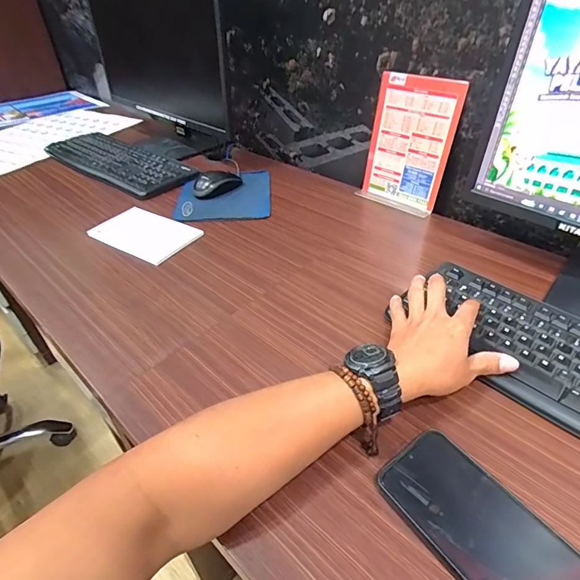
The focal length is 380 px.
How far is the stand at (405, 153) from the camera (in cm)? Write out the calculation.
Edge pixels: (426, 76), (391, 207)
True size ~ 24.0 cm
Size in pixels = sqrt((426 - 391)**2 + (207 - 76)**2) = 136 px
Depth = focal length * true size / size in pixels = 380 * 24.0 / 136 = 67.1 cm
